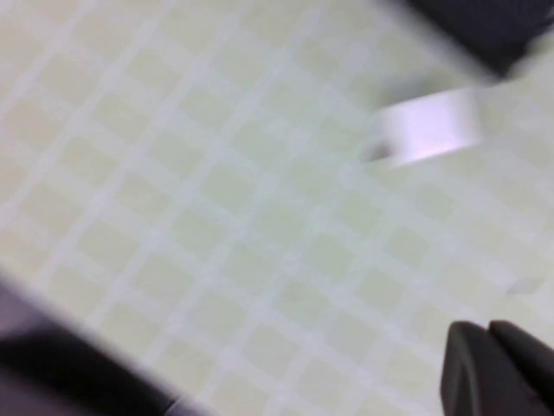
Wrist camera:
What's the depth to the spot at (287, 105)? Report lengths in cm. Its depth is about 42.4 cm.
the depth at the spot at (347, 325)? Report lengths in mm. It's 411 mm away.
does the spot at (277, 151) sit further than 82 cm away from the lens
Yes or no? No
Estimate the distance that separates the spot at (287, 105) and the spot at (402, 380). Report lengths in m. I get 0.235 m.
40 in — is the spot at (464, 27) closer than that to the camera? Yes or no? Yes
